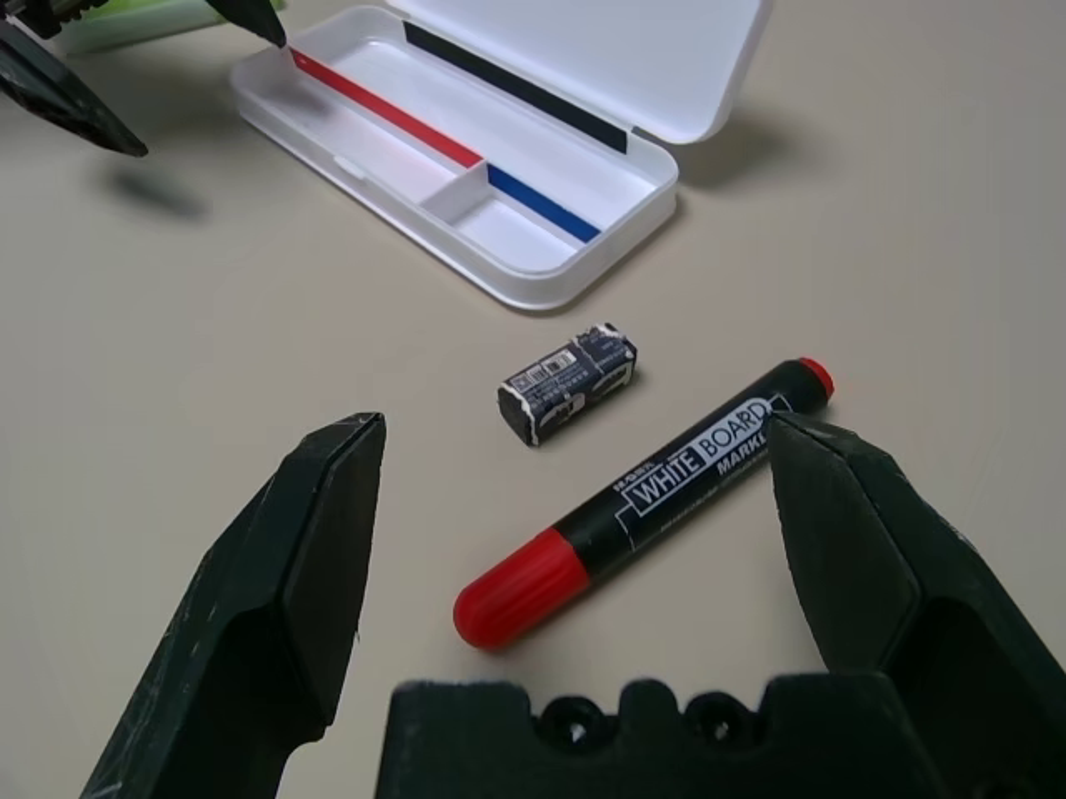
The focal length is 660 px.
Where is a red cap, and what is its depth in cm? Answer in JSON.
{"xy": [523, 590], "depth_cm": 15.7}
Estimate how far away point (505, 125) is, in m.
0.28
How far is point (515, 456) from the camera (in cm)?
19.3
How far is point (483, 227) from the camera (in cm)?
24.5
